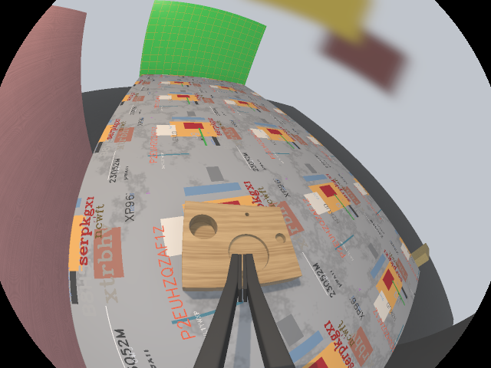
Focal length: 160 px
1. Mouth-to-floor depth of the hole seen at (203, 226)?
0.014 metres
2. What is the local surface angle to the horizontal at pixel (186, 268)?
1°
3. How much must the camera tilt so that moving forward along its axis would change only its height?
49°
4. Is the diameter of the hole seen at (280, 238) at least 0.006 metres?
Yes
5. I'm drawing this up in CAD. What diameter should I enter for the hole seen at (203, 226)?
0.025 metres
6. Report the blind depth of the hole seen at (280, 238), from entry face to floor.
0.005 metres
